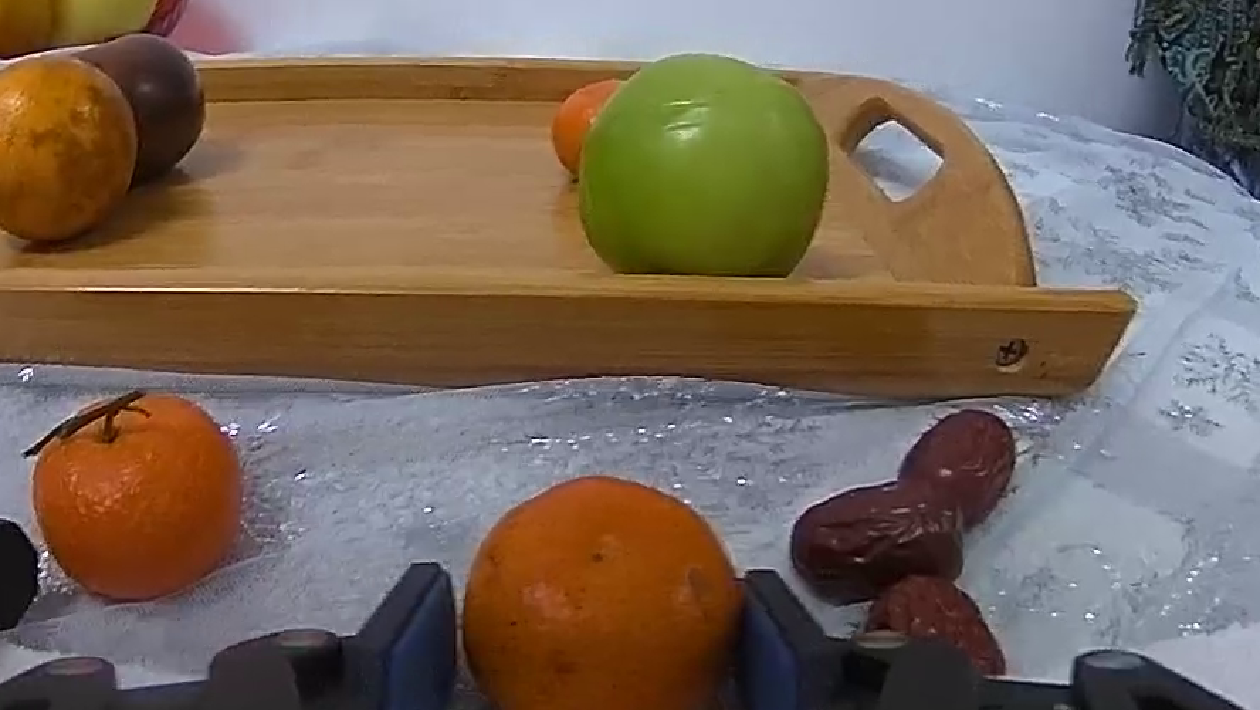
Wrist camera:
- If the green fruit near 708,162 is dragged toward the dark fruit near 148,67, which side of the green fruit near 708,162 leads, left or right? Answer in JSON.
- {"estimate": "left"}
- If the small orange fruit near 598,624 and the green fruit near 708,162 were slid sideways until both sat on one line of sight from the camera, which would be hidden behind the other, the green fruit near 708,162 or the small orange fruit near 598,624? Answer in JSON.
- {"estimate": "the green fruit"}
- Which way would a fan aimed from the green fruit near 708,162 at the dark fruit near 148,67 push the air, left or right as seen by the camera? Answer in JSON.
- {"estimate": "left"}
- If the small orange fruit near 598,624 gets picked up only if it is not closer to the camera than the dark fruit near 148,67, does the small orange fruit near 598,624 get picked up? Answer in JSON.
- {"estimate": "no"}
